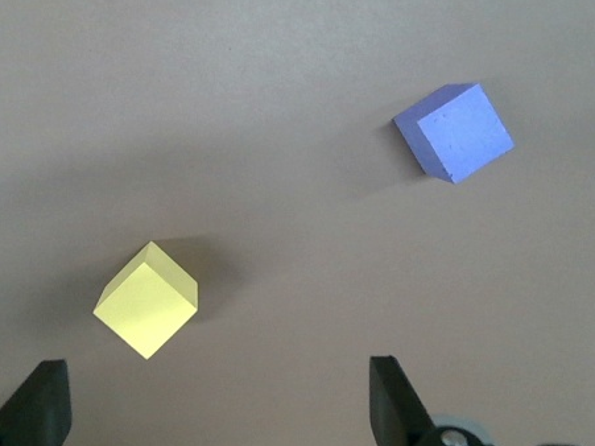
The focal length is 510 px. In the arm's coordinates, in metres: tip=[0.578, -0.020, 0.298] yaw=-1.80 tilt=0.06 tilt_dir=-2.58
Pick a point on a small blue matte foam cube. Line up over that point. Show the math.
Small blue matte foam cube: pixel (453, 129)
Going straight down, the gripper lands at: (224, 191)
Error right in the image ≈ 0.184 m
Error up in the image ≈ 0.056 m
Image right, in the arm's axes = (cos(yaw), sin(yaw)) = (cos(-1.80), sin(-1.80)) = (-0.227, -0.974)
Image up, in the arm's axes = (-sin(yaw), cos(yaw)) = (0.974, -0.227)
Move = error right × image right + error up × image up = 0.184 × (-0.227, -0.974) + 0.056 × (0.974, -0.227) = (0.013, -0.192) m
Target = tip + move = (0.578, -0.020) + (0.013, -0.192) = (0.591, -0.212) m
Distance to move = √(0.013² + (-0.192)²) = 0.192 m
Lined up already (within 0.02 m)? 0.192 ≥ 0.02, so no
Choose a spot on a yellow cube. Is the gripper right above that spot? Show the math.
Yellow cube: pixel (151, 298)
Going straight down, the gripper lands at: (224, 191)
Error right in the image ≈ -0.059 m
Error up in the image ≈ -0.075 m
Image right, in the arm's axes = (cos(yaw), sin(yaw)) = (cos(-1.80), sin(-1.80)) = (-0.227, -0.974)
Image up, in the arm's axes = (-sin(yaw), cos(yaw)) = (0.974, -0.227)
Move = error right × image right + error up × image up = -0.059 × (-0.227, -0.974) + (-0.075) × (0.974, -0.227) = (-0.060, 0.074) m
Target = tip + move = (0.578, -0.020) + (-0.060, 0.074) = (0.518, 0.054) m
Distance to move = √((-0.060)² + 0.074²) = 0.095 m
Lined up (within 0.02 m)? 0.095 ≥ 0.02, so no
